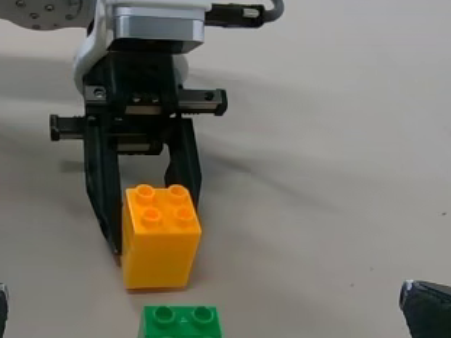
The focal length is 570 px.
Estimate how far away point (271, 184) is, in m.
0.36
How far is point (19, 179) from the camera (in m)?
0.33
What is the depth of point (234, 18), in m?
0.31
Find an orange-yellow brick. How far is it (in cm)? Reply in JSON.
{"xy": [163, 231], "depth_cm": 25.8}
